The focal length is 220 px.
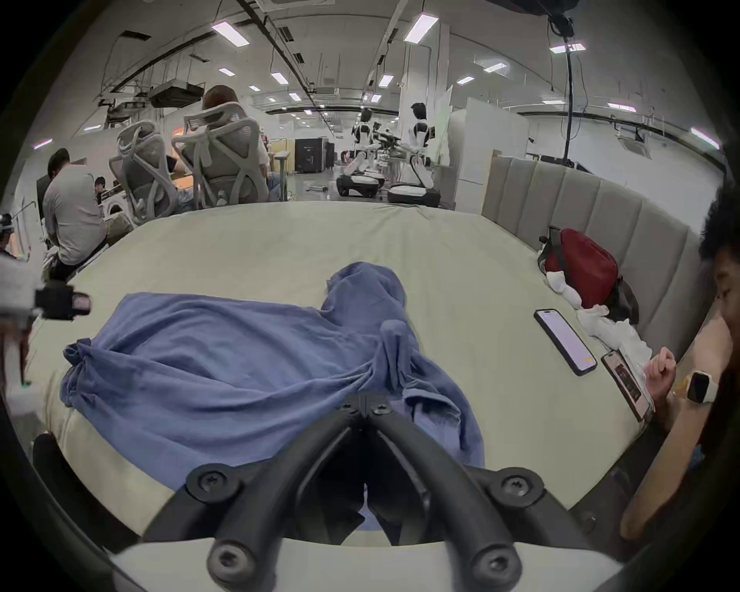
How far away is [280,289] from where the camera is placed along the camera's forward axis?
35.9cm

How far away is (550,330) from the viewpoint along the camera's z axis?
31.0 cm

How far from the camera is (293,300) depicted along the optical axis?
0.339m

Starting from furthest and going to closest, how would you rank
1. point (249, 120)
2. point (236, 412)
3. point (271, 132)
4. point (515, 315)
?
point (271, 132)
point (249, 120)
point (515, 315)
point (236, 412)

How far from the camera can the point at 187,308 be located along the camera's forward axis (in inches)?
10.09

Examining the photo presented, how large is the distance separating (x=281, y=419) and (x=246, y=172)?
4.045 ft

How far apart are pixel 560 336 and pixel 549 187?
610 mm

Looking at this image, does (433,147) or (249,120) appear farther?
(433,147)

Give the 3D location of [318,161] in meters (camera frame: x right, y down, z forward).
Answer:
(-1.661, -4.362, 6.135)

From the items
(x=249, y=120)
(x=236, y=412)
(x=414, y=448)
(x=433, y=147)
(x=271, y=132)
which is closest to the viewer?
(x=414, y=448)

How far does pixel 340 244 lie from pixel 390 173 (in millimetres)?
4197

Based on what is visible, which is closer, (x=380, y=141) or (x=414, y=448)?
(x=414, y=448)

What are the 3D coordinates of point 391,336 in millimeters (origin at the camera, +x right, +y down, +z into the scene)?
(20, 38, 204)

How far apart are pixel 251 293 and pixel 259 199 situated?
1.038 m

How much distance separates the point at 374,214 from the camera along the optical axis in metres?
0.799

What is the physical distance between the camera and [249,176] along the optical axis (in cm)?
96.7

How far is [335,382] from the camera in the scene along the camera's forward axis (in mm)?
195

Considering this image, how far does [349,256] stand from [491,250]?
1.452 feet

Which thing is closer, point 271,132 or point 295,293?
point 295,293

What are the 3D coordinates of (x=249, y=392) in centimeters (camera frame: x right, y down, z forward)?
(-11.5, 9.1, 17.5)

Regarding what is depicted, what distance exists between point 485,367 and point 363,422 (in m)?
0.231

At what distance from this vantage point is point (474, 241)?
2.162 feet

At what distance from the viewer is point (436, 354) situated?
0.887ft
